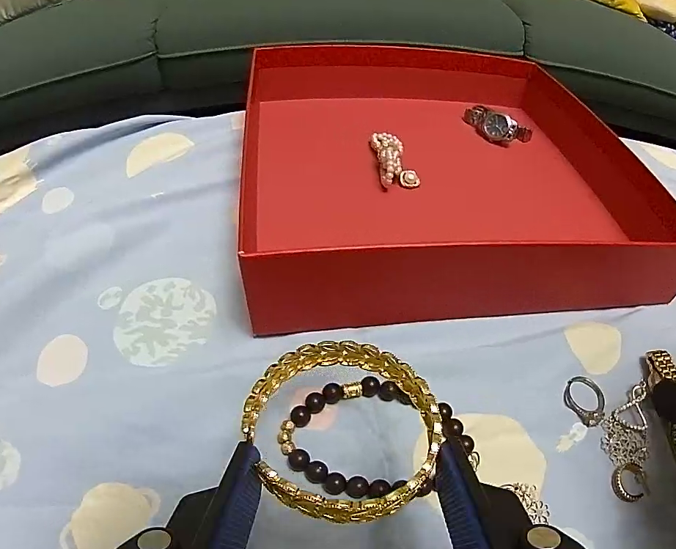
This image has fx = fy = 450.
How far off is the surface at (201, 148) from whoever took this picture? Close to 0.302 meters.
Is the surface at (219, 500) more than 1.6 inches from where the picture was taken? yes
